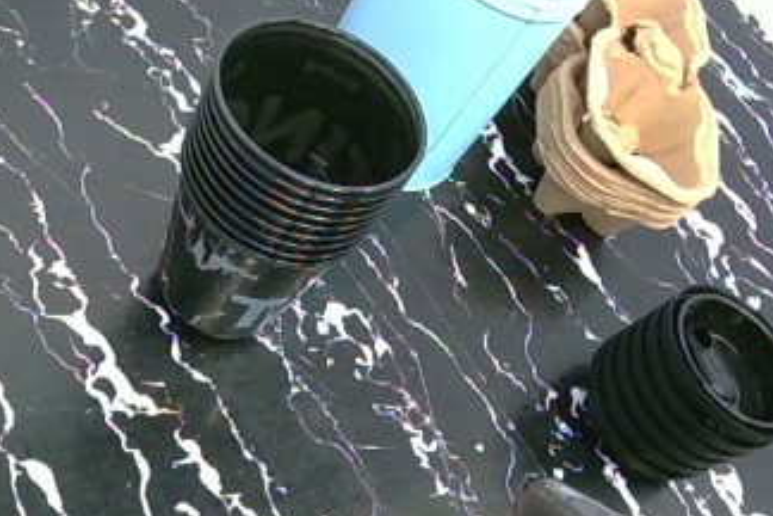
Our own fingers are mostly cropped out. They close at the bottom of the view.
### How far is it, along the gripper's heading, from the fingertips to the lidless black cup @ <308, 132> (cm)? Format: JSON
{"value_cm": 27.5}

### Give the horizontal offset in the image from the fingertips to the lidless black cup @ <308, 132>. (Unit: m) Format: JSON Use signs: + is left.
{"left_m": -0.022}

